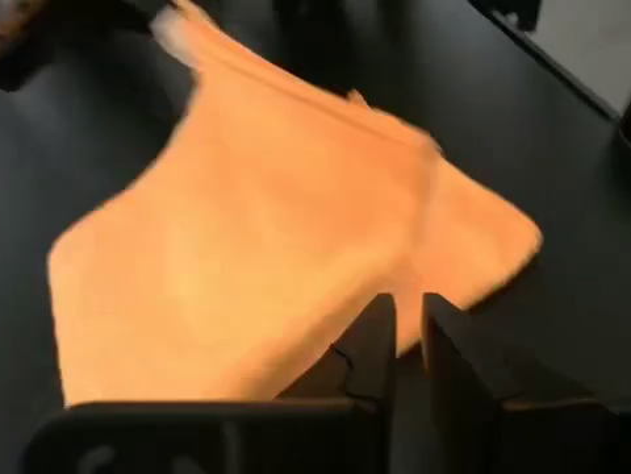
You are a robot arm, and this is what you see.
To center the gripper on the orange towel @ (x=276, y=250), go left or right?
left
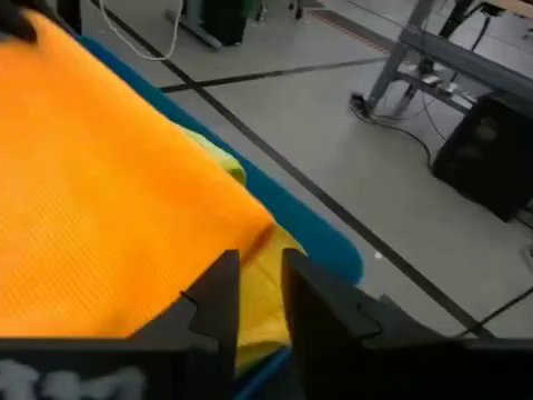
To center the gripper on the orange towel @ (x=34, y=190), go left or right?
left
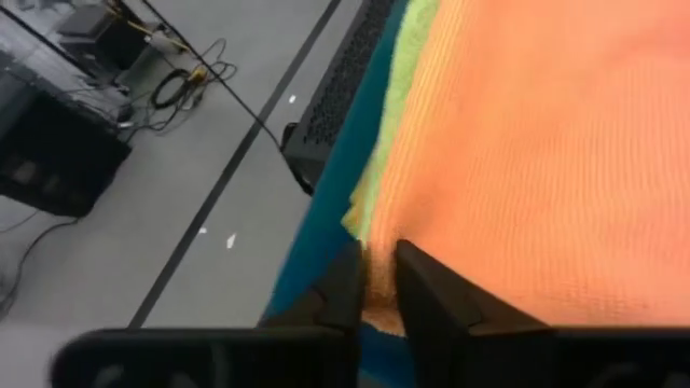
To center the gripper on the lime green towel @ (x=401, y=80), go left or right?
right
